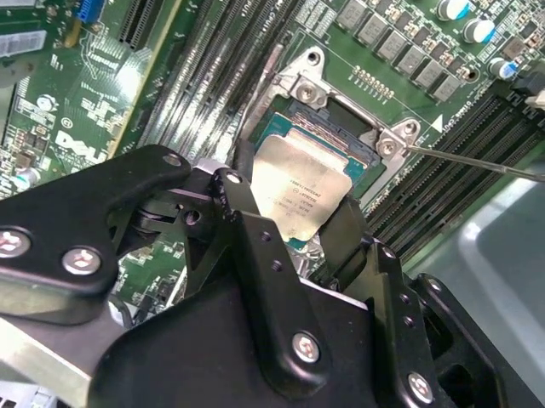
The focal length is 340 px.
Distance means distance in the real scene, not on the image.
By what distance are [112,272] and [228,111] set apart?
111 millimetres

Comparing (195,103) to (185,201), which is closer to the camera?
(185,201)

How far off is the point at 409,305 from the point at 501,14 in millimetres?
126

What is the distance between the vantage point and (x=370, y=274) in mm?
108

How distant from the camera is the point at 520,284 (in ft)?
0.485

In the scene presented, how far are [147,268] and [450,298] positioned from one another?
0.558ft

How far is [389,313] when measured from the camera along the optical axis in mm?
85

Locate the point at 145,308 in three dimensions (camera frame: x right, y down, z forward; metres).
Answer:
(-0.085, 0.072, 0.227)

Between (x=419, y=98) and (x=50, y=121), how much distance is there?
17.6cm

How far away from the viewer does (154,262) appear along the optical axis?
0.684ft

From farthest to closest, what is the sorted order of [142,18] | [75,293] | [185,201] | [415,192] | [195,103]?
[415,192]
[195,103]
[142,18]
[185,201]
[75,293]

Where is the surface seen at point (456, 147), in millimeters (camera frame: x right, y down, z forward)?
(90, -27, 163)

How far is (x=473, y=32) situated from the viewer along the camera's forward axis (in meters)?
0.131

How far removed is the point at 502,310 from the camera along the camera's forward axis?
0.485 ft

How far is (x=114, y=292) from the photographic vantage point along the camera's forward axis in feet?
0.728

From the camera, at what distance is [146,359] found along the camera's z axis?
53 mm

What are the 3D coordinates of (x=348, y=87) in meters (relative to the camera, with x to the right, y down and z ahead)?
(0.035, -0.052, 0.151)

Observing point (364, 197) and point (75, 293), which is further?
point (364, 197)

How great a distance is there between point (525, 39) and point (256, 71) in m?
0.114

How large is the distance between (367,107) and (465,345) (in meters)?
0.105

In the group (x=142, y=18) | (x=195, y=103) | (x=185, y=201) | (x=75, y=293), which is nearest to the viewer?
(x=75, y=293)

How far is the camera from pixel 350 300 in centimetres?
9.2
